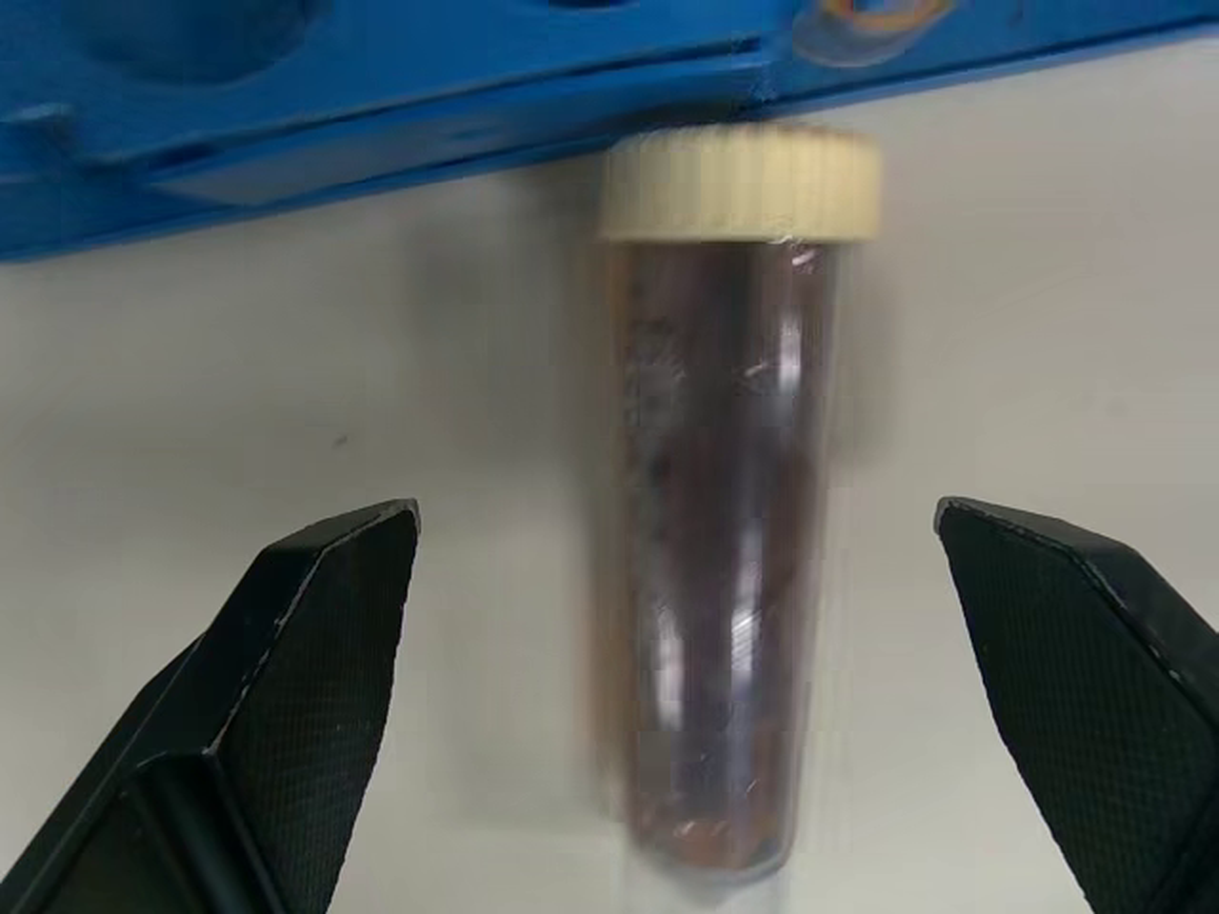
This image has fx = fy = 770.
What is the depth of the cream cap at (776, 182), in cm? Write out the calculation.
Physical size ≈ 3.5 cm
Edge pixels: (604, 182), (879, 182)
Size in the image = 879 − 604 = 275 px
Depth = focal length × physical size / size in the image = 770 × 3.5 / 275 = 9.8 cm
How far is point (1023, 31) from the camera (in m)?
0.11
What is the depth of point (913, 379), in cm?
12.2
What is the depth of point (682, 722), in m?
0.12
